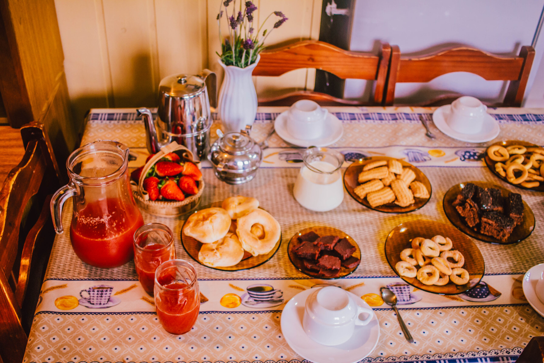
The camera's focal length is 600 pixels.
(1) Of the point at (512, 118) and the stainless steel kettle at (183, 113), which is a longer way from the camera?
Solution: point at (512, 118)
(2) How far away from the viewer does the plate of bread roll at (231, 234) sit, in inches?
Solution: 46
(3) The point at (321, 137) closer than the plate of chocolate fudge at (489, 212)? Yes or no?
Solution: no
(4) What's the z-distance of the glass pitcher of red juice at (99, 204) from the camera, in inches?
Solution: 41
